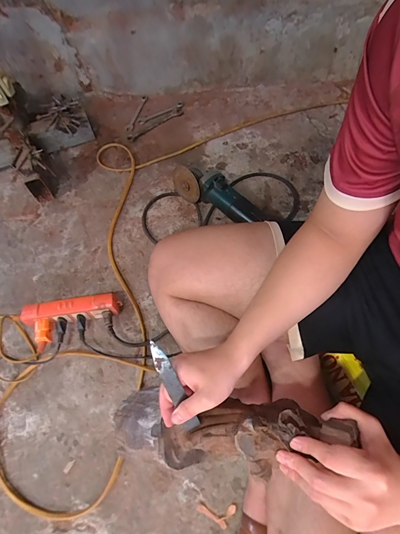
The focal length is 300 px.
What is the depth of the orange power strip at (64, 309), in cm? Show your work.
Opposite edges: (19, 317), (121, 302)
True size across the line of sight ≈ 22.4 cm
Size in pixels = √((121 − 19)² + (317 − 302)²) = 103 px
Depth = focal length × true size / size in pixels = 300 × 22.4 / 103 = 65.2 cm
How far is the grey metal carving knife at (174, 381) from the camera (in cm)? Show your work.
Opposite edges: (150, 341), (193, 429)
True size across the line of sight ≈ 12.5 cm
Size in pixels = √((193 − 150)² + (429 − 341)²) = 98 px
Depth = focal length × true size / size in pixels = 300 × 12.5 / 98 = 38.3 cm
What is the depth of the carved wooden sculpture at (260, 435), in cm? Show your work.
Opposite edges: (163, 439), (359, 439)
True size across the line of sight ≈ 25.3 cm
Size in pixels = 359 − 163 = 196 px
Depth = focal length × true size / size in pixels = 300 × 25.3 / 196 = 38.7 cm
